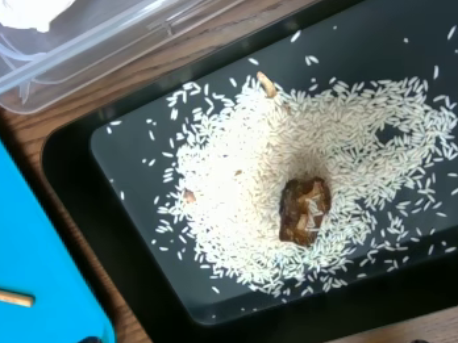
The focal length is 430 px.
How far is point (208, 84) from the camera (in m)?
0.252
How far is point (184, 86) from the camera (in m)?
0.254
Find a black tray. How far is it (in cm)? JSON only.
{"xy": [213, 331], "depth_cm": 32.3}
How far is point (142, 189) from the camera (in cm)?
28.5
